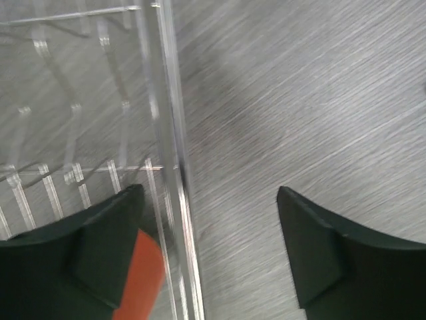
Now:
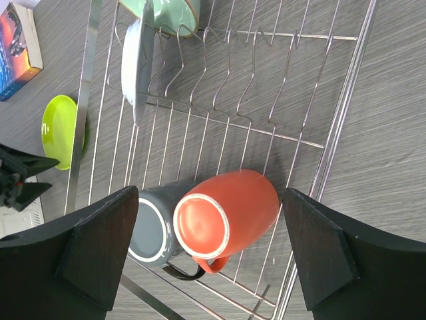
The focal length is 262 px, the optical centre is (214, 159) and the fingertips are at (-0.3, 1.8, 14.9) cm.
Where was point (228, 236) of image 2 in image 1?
out of view
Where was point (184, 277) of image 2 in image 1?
out of view
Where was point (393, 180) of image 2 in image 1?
[275, 171]
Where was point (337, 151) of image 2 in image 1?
[204, 156]
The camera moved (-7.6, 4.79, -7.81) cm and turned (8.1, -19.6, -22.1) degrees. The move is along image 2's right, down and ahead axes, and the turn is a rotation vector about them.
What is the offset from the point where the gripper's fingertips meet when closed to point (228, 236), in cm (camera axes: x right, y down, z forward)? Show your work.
In image 1: out of view, so can't triangulate
Estimated depth ≈ 21.2 cm
Right of the camera = (x - centre x) * depth / focal length = (228 - 214) * 21.2 / 262 = 1.1 cm
Down from the camera = (y - centre y) * depth / focal length = (236 - 159) * 21.2 / 262 = 6.2 cm
From the fingertips = (right, down, depth) - fingertips = (1.1, 6.2, 21.2) - (-0.3, 1.8, 14.9) = (1.4, 4.4, 6.3) cm
Would closing now pinch that exact spot? no
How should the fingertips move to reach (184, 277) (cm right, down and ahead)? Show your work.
In image 1: out of view, so can't triangulate
Estimated depth ≈ 29.8 cm
Right of the camera = (x - centre x) * depth / focal length = (184 - 214) * 29.8 / 262 = -3.4 cm
Down from the camera = (y - centre y) * depth / focal length = (277 - 159) * 29.8 / 262 = 13.4 cm
From the fingertips = (right, down, depth) - fingertips = (-3.4, 13.4, 29.8) - (-0.3, 1.8, 14.9) = (-3.1, 11.6, 14.9) cm
Would closing now pinch that exact spot? no
